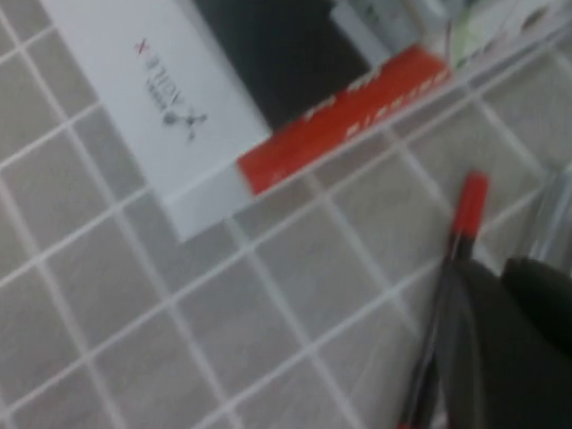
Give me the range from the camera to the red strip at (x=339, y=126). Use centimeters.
27.0 centimeters.
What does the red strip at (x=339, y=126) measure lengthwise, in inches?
3.8 inches.
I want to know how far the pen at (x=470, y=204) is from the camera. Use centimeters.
26.8 centimeters.
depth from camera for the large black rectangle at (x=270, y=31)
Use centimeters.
28.2 centimeters.
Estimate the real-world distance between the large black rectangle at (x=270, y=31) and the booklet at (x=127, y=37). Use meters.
0.065 meters.
